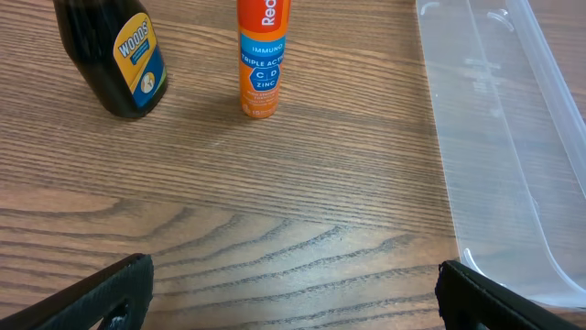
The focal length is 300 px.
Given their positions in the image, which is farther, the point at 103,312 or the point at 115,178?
the point at 115,178

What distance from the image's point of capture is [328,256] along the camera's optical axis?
0.586 ft

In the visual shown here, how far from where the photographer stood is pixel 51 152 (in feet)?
0.607

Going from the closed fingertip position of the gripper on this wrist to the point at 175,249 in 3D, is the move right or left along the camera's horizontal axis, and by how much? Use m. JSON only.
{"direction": "left", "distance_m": 0.067}

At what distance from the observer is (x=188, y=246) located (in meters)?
0.171

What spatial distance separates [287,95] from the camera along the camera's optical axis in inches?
9.10

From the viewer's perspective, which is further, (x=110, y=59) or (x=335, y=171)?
(x=335, y=171)

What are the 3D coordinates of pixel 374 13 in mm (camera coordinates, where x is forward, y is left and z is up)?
(293, -79, 152)

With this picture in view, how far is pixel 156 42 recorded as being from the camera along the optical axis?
0.187 metres

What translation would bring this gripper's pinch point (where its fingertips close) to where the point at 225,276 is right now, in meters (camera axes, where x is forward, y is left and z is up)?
(0.071, 0.037, -0.028)

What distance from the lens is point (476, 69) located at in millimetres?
276

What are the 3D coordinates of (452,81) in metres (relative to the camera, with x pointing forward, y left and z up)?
(0.264, -0.142, 0.076)

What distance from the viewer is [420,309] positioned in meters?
0.172

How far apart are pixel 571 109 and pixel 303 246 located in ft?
0.917

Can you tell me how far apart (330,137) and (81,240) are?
0.548ft

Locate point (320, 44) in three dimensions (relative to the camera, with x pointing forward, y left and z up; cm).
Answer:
(26.2, -2.3, 10.7)

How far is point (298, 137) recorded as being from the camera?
0.705ft

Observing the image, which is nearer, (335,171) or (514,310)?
(514,310)

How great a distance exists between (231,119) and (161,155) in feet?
0.174

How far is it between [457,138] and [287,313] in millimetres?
182

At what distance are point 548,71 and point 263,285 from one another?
0.334 meters

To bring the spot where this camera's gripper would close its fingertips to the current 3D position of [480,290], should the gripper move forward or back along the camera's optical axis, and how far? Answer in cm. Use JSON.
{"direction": "back", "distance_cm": 2.1}

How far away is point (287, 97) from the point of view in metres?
0.230

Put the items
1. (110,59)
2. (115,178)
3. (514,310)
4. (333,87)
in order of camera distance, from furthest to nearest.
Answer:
(333,87), (115,178), (110,59), (514,310)

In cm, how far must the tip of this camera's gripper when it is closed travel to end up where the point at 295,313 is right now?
8.2

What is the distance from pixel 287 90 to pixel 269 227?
0.362ft

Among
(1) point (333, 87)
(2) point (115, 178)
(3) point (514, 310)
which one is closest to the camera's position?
(3) point (514, 310)
